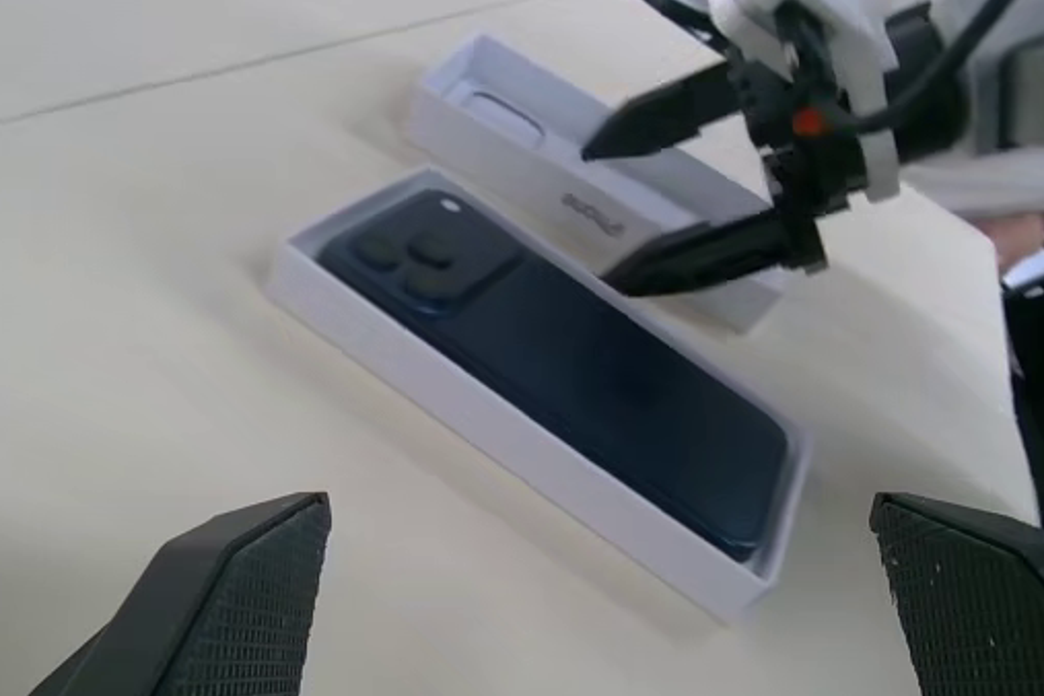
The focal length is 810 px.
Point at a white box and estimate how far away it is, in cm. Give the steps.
Location: (489, 416)
Edges: (330, 219), (784, 543)
Size in pixels = √((784 − 330)² + (543 − 219)²) = 558 px
Actual size ≈ 16.6 cm
Depth = focal length × actual size / size in pixels = 810 × 16.6 / 558 = 24.1 cm
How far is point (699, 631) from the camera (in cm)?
23.5
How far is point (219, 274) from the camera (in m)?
0.240
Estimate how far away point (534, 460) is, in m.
0.233
